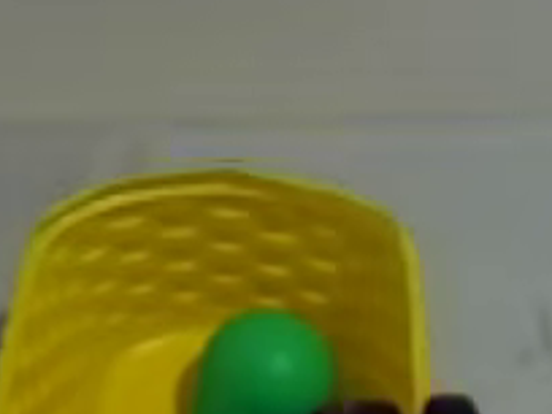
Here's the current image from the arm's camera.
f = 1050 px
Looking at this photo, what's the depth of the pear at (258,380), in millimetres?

510 mm.

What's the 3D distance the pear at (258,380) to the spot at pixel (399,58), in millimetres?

283 mm.

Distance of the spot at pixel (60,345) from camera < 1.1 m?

Yes.

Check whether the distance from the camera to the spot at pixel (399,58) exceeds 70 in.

No.

